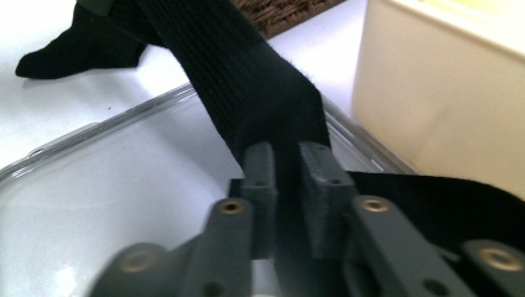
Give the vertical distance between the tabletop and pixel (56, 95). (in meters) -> 0.000
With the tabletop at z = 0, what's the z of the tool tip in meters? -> 0.029
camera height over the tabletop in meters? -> 0.125
